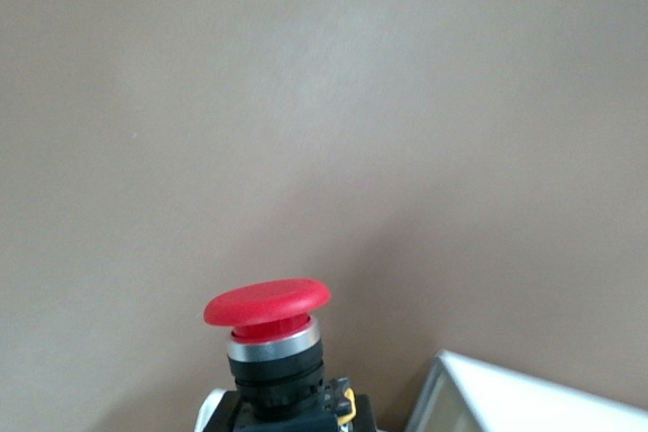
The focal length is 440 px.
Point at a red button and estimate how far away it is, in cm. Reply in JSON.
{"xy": [263, 311], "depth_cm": 12.1}
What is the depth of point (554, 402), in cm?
39.2
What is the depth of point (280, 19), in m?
0.342
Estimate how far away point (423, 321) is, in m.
0.405
